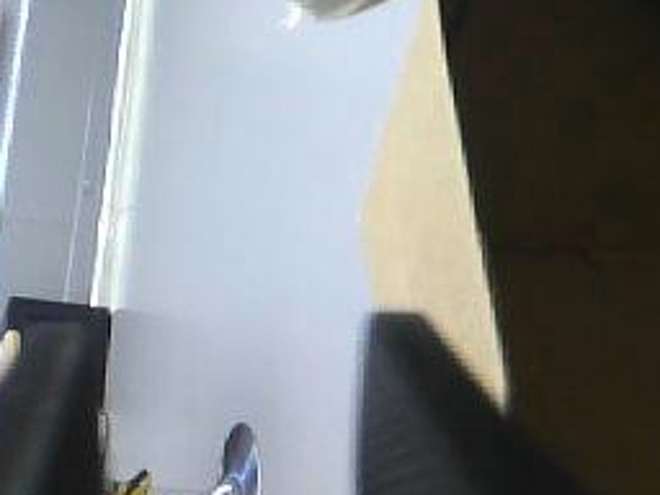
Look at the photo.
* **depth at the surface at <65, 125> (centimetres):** 576.9
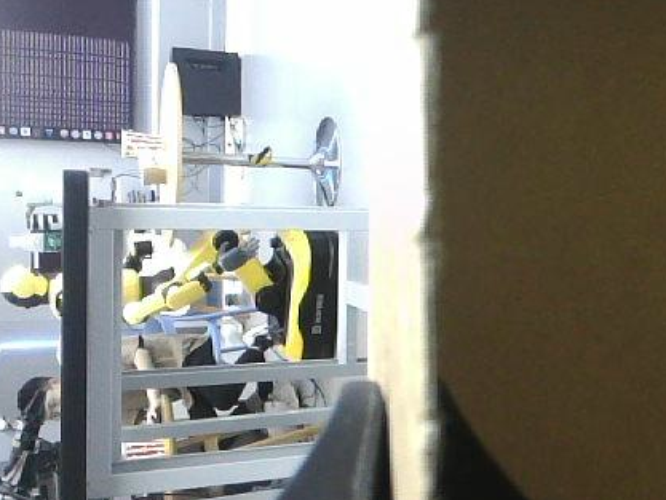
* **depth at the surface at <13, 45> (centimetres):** 514.0
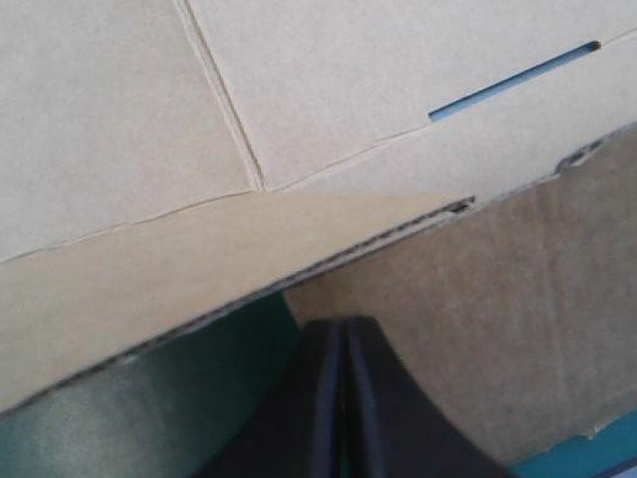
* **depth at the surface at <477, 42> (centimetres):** 19.3
